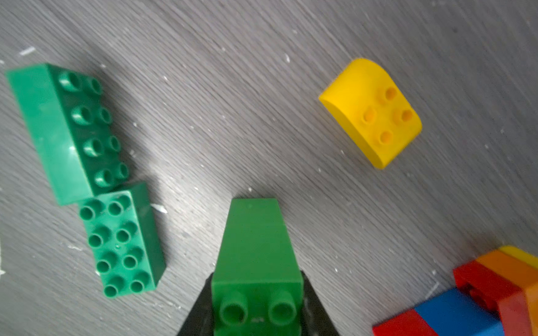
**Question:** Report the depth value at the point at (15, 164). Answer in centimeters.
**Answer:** 12.4

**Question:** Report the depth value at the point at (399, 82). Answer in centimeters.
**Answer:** 13.9

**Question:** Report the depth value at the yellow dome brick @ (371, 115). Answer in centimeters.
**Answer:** 12.1

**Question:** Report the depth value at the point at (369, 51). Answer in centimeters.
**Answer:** 13.4

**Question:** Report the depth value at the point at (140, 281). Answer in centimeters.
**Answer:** 12.4

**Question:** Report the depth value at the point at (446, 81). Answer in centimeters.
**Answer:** 14.2

